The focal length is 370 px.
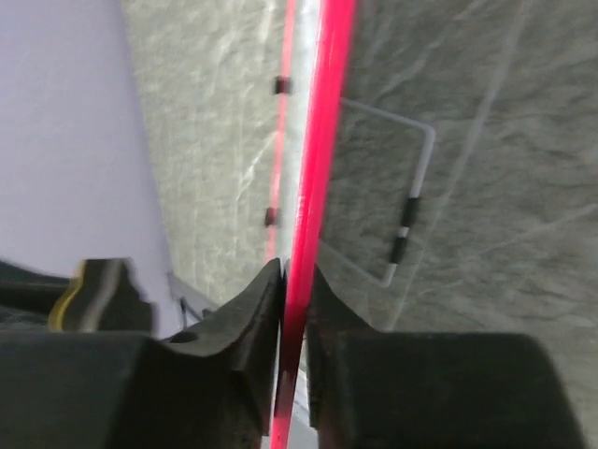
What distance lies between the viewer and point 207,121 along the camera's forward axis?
53.7cm

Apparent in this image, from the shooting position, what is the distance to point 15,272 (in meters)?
0.167

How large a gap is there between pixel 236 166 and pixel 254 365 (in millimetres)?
449

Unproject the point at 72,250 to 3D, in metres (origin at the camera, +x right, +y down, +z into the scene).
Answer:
(-0.472, 0.056, 0.734)

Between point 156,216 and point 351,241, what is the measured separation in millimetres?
594

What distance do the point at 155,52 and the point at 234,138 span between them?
0.268 metres

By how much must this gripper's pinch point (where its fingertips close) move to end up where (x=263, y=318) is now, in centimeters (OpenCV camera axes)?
(-0.6, 0.5, -5.7)

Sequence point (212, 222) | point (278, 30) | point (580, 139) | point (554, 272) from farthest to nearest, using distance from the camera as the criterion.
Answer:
point (212, 222), point (278, 30), point (554, 272), point (580, 139)

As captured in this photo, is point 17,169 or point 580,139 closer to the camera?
point 580,139

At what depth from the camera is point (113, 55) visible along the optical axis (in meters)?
0.715

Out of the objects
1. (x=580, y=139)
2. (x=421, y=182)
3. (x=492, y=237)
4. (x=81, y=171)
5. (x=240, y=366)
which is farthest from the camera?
(x=81, y=171)

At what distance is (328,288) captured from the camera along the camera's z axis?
110 millimetres

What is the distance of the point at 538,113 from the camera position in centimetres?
21.9

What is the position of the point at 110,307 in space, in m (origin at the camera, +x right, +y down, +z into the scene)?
(-0.081, 0.035, 0.151)

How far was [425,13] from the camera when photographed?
0.256 meters

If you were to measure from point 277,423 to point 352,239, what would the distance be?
0.255 m

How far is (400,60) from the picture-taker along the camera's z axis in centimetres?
27.9

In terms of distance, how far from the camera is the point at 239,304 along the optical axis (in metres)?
0.097

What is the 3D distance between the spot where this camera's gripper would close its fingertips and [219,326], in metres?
0.070

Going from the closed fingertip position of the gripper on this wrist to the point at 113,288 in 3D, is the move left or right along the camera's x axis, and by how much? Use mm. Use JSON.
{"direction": "left", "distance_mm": 75}

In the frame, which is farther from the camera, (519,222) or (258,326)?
(519,222)

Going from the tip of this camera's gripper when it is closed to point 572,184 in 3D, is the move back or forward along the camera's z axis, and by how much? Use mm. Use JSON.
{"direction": "forward", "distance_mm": 66}

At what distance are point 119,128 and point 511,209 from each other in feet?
2.442

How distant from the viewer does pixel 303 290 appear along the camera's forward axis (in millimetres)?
97

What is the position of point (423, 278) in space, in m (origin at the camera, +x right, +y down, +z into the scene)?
(0.100, 0.047, 0.313)

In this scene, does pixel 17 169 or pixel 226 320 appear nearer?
pixel 226 320

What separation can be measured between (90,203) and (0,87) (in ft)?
0.787
